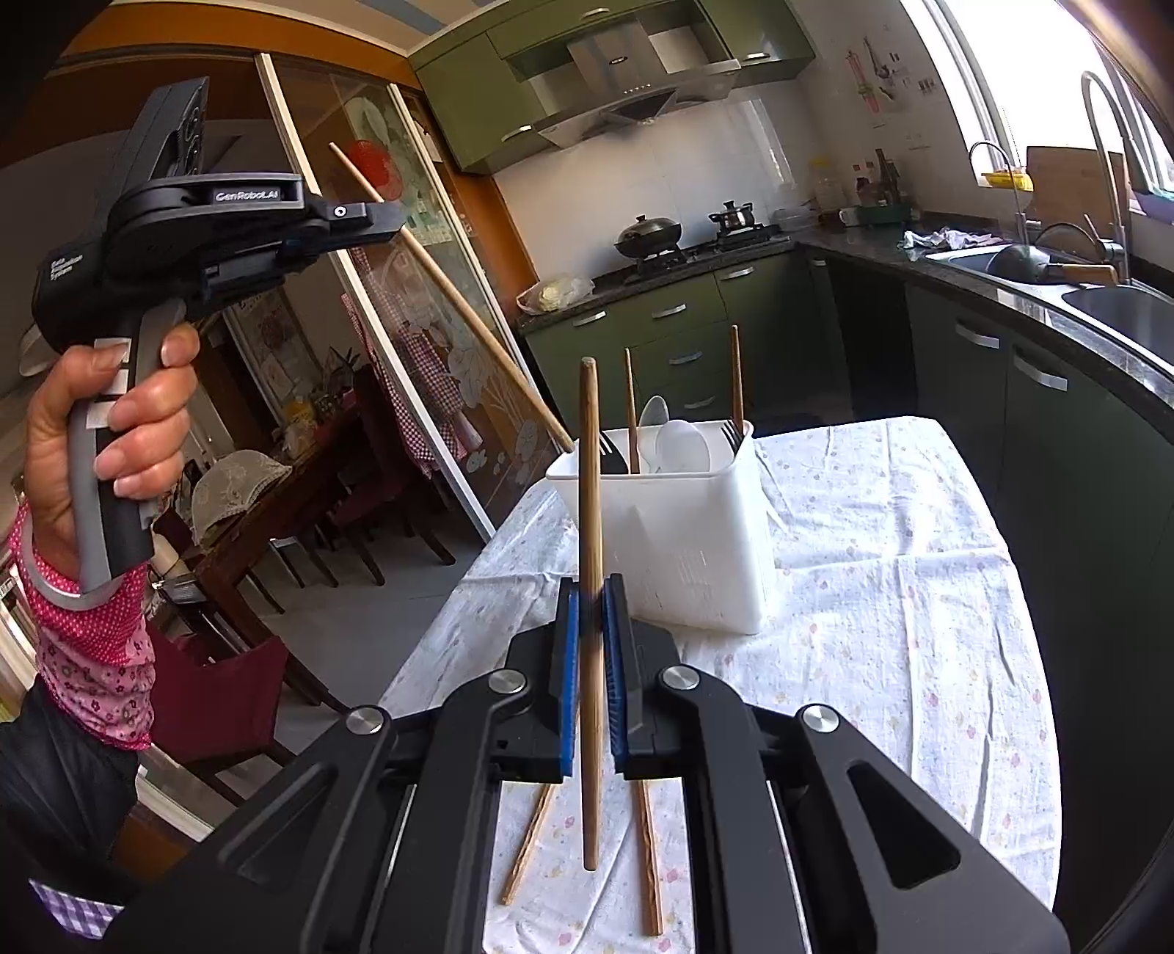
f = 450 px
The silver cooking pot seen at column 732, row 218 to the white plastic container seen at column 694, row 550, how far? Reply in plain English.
About 1963 mm, straight-line.
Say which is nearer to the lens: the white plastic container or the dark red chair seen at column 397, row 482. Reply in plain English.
The white plastic container sits closer.
